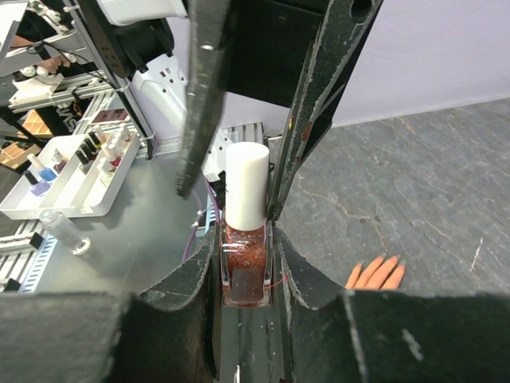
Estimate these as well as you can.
Question: Is the claim 'the bottle located at (x=46, y=173) is nearer the camera than the white cap located at (x=247, y=159)' false?
Answer: Yes.

Question: Were the two exactly the same model, which would appear bigger in this gripper's view, the white cap located at (x=247, y=159) or the bottle located at (x=46, y=173)?
Answer: The white cap.

Question: Does moving the bottle located at (x=46, y=173) rightward, as the camera sees it, eat into the gap between it and the white cap located at (x=247, y=159)?
Answer: Yes.

